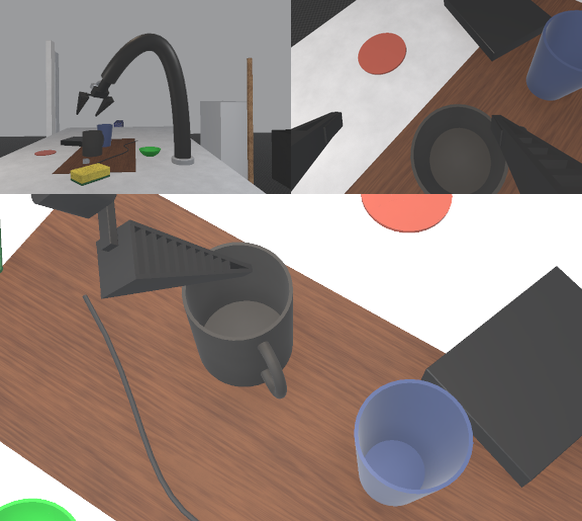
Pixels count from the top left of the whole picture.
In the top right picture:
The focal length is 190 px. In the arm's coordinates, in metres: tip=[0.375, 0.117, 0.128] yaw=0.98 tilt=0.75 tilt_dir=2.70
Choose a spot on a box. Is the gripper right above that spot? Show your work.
Box: pixel (496, 14)
Spot straight below the gripper: (443, 151)
Gap right in the picture ≈ 0.099 m
Gap up in the picture ≈ 0.230 m
Picture right, in the arm's axes = (cos(yaw), sin(yaw)) = (cos(0.98), sin(0.98)) = (0.557, 0.830)
Picture up, in the arm's axes = (-sin(yaw), cos(yaw)) = (-0.830, 0.557)
Move = gap right * picture right + gap up * picture up = 0.099 * (0.557, 0.830) + 0.230 * (-0.830, 0.557) = (-0.136, 0.210) m
Goal = tip + move = (0.375, 0.117) + (-0.136, 0.210) = (0.239, 0.327) m
Length of the move = sqrt((-0.136)^2 + 0.210^2) = 0.250 m
Lined up (within 0.02 m)? 0.250 >= 0.02, so no
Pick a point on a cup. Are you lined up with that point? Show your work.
Cup: pixel (574, 48)
Spot straight below the gripper: (443, 151)
Gap right in the picture ≈ 0.189 m
Gap up in the picture ≈ 0.128 m
Picture right, in the arm's axes = (cos(yaw), sin(yaw)) = (cos(0.98), sin(0.98)) = (0.557, 0.830)
Picture up, in the arm's axes = (-sin(yaw), cos(yaw)) = (-0.830, 0.557)
Move = gap right * picture right + gap up * picture up = 0.189 * (0.557, 0.830) + 0.128 * (-0.830, 0.557) = (-0.001, 0.228) m
Goal = tip + move = (0.375, 0.117) + (-0.001, 0.228) = (0.374, 0.345) m
Length of the move = sqrt((-0.001)^2 + 0.228^2) = 0.228 m
Lined up (within 0.02 m)? 0.228 >= 0.02, so no
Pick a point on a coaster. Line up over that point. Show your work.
Coaster: pixel (381, 54)
Spot straight below the gripper: (443, 151)
Gap right in the picture ≈ -0.119 m
Gap up in the picture ≈ 0.174 m
Picture right, in the arm's axes = (cos(yaw), sin(yaw)) = (cos(0.98), sin(0.98)) = (0.557, 0.830)
Picture up, in the arm's axes = (-sin(yaw), cos(yaw)) = (-0.830, 0.557)
Move = gap right * picture right + gap up * picture up = -0.119 * (0.557, 0.830) + 0.174 * (-0.830, 0.557) = (-0.211, -0.002) m
Goal = tip + move = (0.375, 0.117) + (-0.211, -0.002) = (0.164, 0.115) m
Length of the move = sqrt((-0.211)^2 + (-0.002)^2) = 0.211 m
Lined up already (within 0.02 m)? 0.211 >= 0.02, so no
